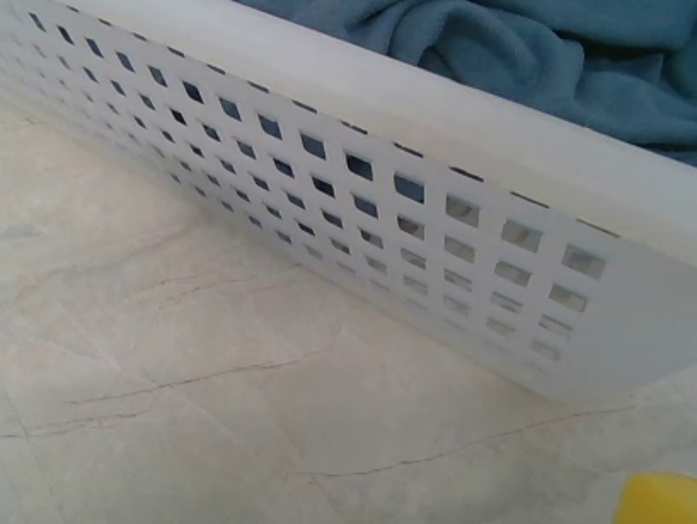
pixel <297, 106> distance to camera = 12.0 cm.
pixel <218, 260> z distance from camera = 20.7 cm.
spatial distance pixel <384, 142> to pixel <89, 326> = 11.8 cm.
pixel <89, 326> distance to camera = 19.0 cm.
